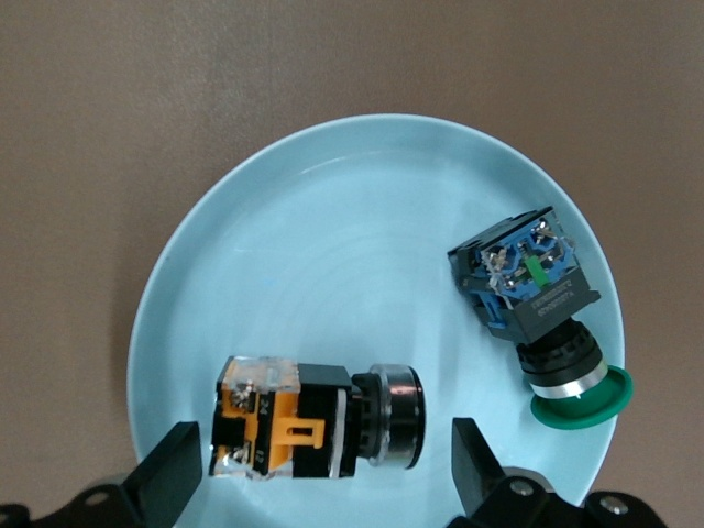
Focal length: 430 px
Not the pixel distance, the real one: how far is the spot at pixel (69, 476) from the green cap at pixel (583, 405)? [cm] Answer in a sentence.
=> The direct distance between the spot at pixel (69, 476) and the green cap at pixel (583, 405) works out to 18.8 cm.
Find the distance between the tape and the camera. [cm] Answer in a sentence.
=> This photo doesn't show any tape.
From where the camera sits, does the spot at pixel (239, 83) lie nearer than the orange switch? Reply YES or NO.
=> NO
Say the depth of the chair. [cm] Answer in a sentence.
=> I can't tell, because I don't see any chair.
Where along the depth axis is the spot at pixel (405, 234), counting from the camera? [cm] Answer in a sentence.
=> The range from the camera to the spot at pixel (405, 234) is 16.8 cm.
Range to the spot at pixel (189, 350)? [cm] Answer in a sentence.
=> Seen from the camera, the spot at pixel (189, 350) lies at a depth of 15.1 cm.
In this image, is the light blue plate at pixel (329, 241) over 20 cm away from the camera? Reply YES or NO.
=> NO
